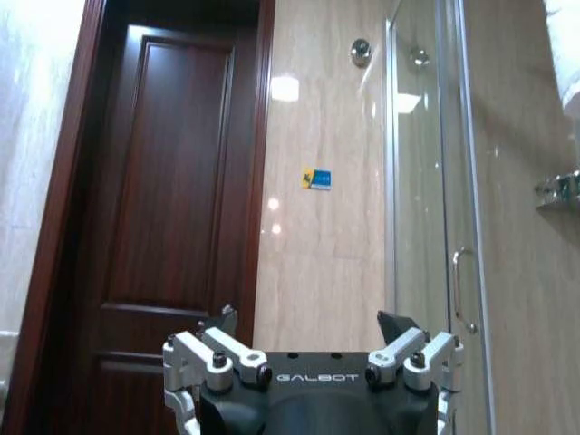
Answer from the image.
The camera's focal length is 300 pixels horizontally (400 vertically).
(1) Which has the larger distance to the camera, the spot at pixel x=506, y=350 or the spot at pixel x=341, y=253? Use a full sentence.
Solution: For the spot at pixel x=506, y=350 versus the spot at pixel x=341, y=253, the deeper object is the spot at pixel x=341, y=253.
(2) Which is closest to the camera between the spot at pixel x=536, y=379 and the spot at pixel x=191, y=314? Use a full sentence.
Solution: Comparing the spot at pixel x=536, y=379 and the spot at pixel x=191, y=314, the smaller distance from the camera belongs to the spot at pixel x=536, y=379.
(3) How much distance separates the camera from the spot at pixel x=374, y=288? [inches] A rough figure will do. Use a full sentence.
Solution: The spot at pixel x=374, y=288 is at a depth of 43 in.
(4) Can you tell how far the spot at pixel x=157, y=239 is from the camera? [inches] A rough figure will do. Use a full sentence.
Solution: In camera coordinates, the spot at pixel x=157, y=239 has a depth of 45 in.
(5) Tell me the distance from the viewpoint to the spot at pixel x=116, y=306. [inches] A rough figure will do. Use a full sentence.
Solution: Looking through the camera, the spot at pixel x=116, y=306 is about 43 in away.
